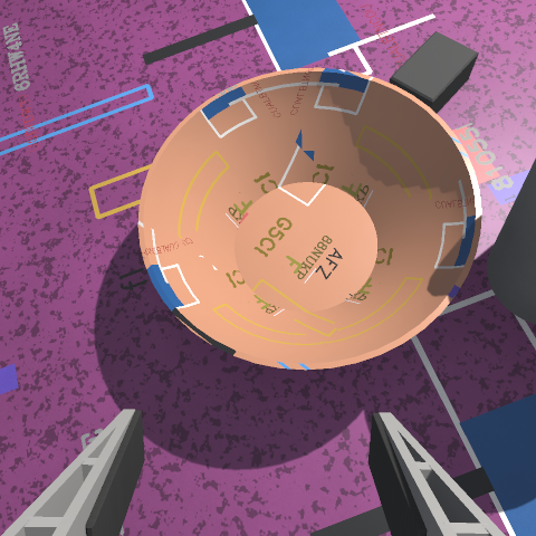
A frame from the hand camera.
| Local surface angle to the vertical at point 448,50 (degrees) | 90 deg |
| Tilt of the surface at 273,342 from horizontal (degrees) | 54 deg |
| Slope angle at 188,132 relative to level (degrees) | 62 deg |
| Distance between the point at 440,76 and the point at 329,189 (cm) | 7.6 centimeters |
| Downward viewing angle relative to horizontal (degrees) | 68 deg |
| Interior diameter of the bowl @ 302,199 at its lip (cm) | 12.3 centimeters |
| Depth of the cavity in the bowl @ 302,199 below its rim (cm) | 4.0 centimeters |
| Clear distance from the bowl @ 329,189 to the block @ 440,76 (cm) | 3.8 centimeters |
